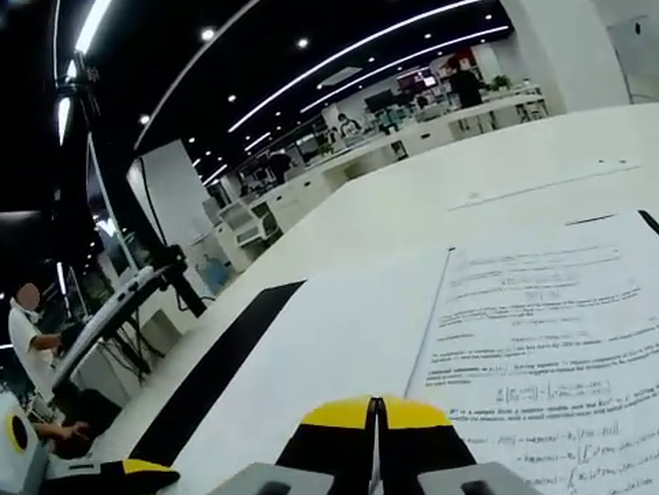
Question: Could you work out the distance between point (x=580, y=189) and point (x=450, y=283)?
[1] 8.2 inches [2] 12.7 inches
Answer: 1

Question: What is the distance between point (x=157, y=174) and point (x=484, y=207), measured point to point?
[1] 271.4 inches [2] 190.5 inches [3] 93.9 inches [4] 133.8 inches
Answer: 2

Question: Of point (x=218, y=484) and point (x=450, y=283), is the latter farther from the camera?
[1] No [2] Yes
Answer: 2

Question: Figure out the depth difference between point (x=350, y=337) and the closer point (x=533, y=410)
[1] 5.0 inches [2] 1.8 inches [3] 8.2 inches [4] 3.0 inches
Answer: 1

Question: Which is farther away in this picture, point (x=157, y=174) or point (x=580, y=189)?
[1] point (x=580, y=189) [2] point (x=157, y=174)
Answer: 2

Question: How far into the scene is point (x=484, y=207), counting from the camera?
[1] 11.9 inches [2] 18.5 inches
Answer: 1

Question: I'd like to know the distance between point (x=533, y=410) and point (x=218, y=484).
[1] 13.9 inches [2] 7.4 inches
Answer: 2

